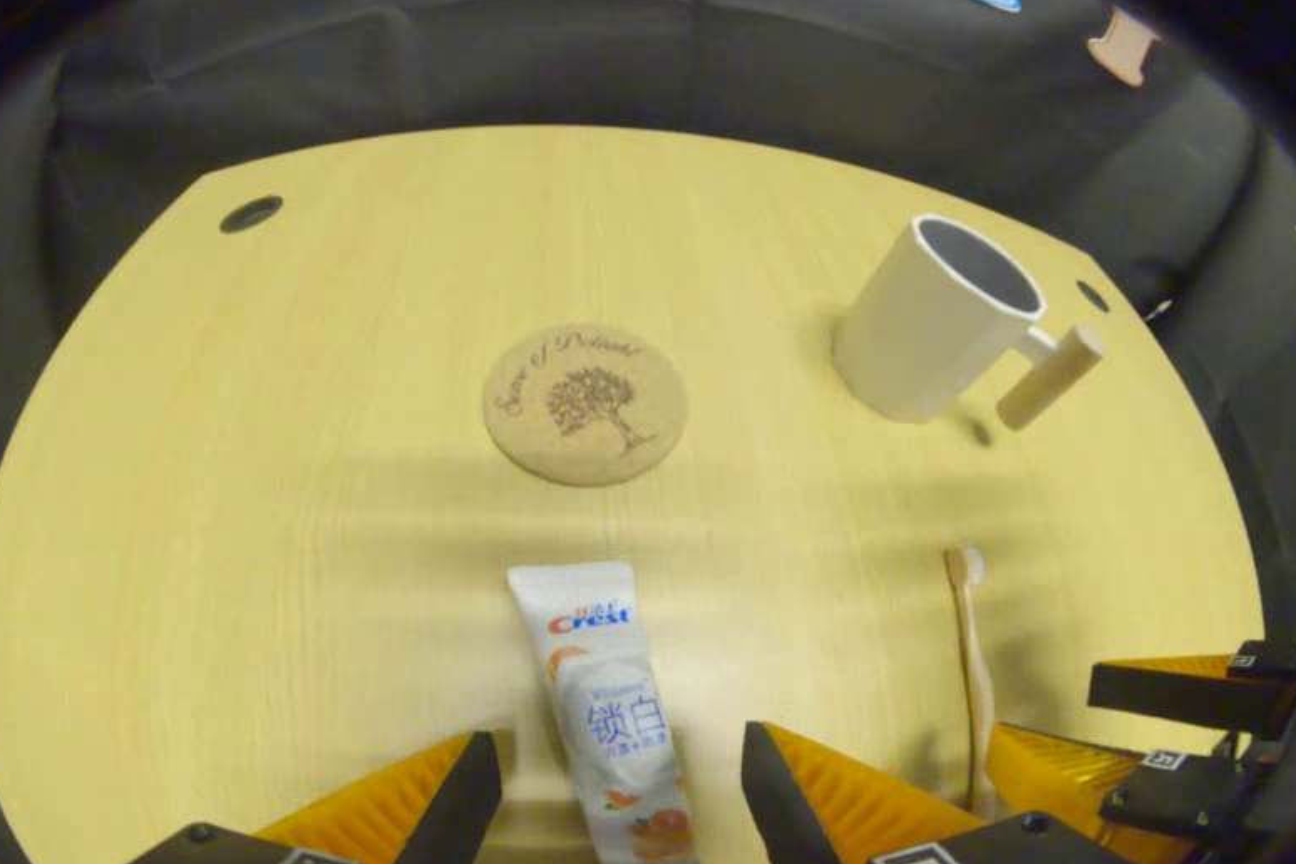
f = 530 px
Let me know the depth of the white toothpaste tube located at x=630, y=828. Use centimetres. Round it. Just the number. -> 14
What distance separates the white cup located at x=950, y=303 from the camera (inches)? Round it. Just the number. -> 8
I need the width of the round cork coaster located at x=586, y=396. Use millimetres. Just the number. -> 93
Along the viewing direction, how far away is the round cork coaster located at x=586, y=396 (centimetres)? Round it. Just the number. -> 24
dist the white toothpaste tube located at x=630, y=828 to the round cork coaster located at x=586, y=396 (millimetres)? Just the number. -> 201
